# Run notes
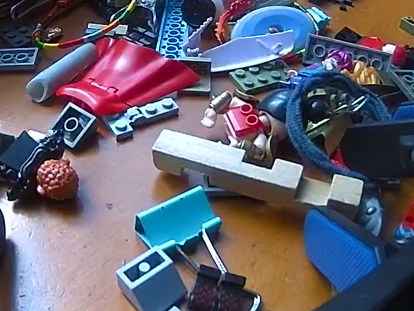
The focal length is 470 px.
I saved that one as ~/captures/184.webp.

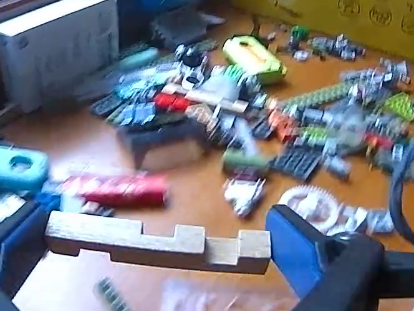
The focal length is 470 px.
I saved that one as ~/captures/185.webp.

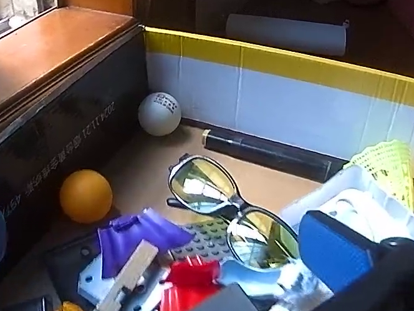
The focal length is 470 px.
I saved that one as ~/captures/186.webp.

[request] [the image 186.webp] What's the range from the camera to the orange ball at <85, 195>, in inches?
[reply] It's roughly 13.1 in from the lens.
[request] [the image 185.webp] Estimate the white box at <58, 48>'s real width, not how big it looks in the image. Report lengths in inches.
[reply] 3.0 in or so.
